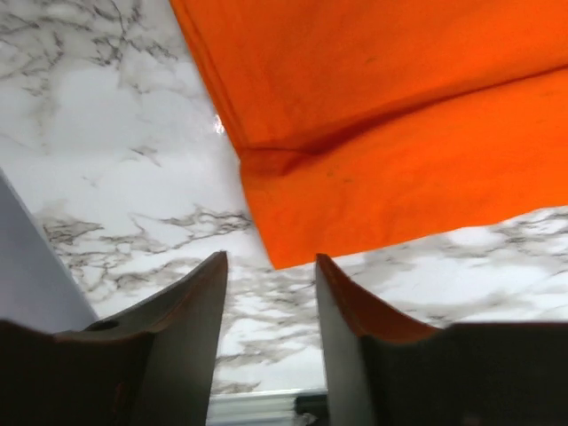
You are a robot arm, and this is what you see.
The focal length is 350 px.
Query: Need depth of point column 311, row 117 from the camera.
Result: roughly 18.3 centimeters
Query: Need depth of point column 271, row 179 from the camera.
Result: roughly 19.6 centimeters
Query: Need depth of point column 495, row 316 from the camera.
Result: roughly 29.5 centimeters
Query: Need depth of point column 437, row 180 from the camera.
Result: roughly 20.6 centimeters
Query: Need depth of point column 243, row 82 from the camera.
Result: roughly 17.1 centimeters
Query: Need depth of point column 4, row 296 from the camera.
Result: roughly 22.0 centimeters
